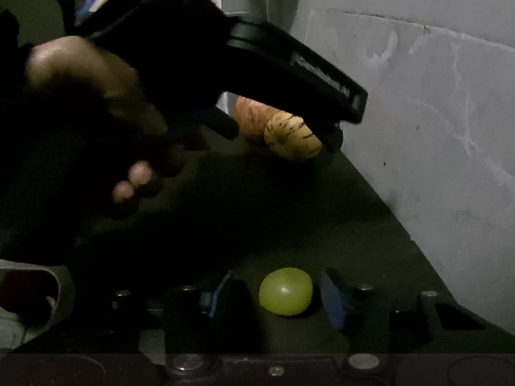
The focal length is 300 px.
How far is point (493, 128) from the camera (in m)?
0.119
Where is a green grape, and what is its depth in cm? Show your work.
Position in the image: (287, 290)
Opposite edges: (259, 291), (312, 291)
Apparent size = 312 − 259 = 53 px
True size ≈ 2.7 cm
Depth = focal length × true size ÷ apparent size = 300 × 2.7 ÷ 53 = 15.3 cm
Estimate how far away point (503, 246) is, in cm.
12.1
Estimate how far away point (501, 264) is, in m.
0.123
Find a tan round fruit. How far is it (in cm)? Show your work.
Position in the image: (289, 137)
Opposite edges: (272, 117), (306, 159)
Apparent size = √((306 − 272)² + (159 − 117)²) = 54 px
True size ≈ 4.9 cm
Depth = focal length × true size ÷ apparent size = 300 × 4.9 ÷ 54 = 27.2 cm
